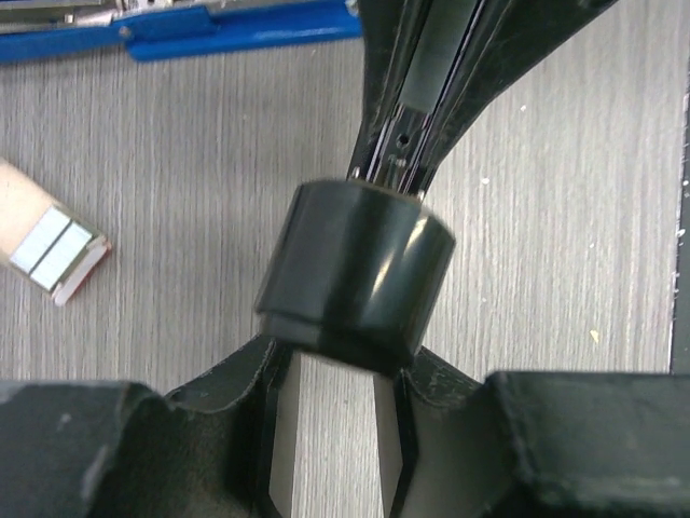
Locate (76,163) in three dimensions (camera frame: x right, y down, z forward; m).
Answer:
(-0.144, -0.052, 0.224)

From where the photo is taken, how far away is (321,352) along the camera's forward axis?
82mm

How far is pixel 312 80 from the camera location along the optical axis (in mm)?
237

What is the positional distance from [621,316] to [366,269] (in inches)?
9.67

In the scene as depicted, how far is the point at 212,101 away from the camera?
0.759 ft

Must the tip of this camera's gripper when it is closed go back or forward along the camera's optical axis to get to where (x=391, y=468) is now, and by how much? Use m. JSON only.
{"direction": "back", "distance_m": 0.063}

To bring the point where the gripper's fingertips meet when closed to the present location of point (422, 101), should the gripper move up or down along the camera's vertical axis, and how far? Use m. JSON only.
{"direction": "up", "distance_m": 0.056}

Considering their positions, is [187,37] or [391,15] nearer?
[391,15]

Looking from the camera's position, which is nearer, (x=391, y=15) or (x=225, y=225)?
(x=391, y=15)

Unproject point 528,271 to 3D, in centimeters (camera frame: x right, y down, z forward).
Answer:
(10.9, 0.6, 25.2)

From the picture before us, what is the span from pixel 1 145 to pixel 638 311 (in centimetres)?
37.7

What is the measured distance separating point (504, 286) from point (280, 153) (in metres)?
0.151

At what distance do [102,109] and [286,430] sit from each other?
0.213m

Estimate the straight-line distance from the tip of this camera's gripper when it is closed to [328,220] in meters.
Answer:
0.069

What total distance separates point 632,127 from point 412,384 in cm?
26.5

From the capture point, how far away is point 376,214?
0.279ft

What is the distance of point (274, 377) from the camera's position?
0.274ft

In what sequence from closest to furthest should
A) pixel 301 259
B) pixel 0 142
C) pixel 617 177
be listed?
1. pixel 301 259
2. pixel 0 142
3. pixel 617 177

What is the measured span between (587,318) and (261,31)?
0.827 ft

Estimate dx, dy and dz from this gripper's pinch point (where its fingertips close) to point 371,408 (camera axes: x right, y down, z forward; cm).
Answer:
(1.8, 6.7, 9.4)

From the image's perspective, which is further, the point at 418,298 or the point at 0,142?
the point at 0,142

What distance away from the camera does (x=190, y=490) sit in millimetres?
45

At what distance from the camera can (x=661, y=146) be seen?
0.260m

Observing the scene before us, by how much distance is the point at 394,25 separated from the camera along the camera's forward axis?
0.308 feet

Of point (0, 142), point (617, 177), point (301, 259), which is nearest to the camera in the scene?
point (301, 259)

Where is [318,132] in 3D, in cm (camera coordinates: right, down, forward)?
(-1.5, -7.3, 23.8)

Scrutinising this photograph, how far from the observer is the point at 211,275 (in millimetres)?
233
